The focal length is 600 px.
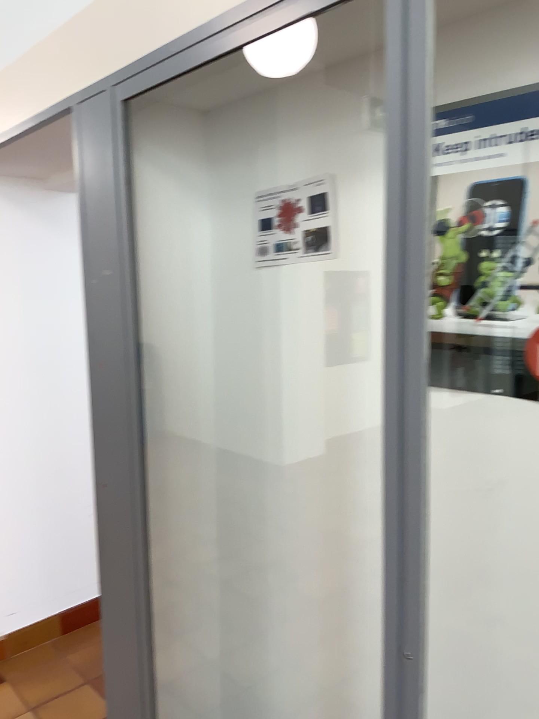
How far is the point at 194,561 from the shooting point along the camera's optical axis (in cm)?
189

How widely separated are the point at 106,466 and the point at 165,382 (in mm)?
291

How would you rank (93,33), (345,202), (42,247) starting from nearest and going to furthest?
(345,202)
(93,33)
(42,247)

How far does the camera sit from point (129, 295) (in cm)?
160

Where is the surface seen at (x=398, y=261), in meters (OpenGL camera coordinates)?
(0.20, 0.14, -0.91)

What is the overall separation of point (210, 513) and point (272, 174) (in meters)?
1.07

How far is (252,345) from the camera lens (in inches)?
70.7

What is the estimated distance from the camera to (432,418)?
1340 mm

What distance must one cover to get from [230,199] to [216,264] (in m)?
0.20

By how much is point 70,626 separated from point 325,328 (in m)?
2.23

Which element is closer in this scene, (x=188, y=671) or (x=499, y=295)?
(x=499, y=295)

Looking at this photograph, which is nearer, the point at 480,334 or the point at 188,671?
the point at 480,334

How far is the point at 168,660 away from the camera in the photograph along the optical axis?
1.76 meters

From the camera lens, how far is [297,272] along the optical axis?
1.63 m

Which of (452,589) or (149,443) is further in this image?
(149,443)

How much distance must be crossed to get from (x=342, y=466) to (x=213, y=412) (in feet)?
1.66

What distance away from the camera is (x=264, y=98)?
5.42 feet

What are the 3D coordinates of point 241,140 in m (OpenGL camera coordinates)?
(-0.08, 0.62, -1.74)

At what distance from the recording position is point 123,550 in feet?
5.58

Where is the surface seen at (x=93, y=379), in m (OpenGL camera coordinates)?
(-0.49, -0.08, -1.66)

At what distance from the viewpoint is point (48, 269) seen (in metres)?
2.72

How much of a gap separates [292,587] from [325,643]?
0.18 metres

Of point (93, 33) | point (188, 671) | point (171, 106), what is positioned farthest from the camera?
point (188, 671)
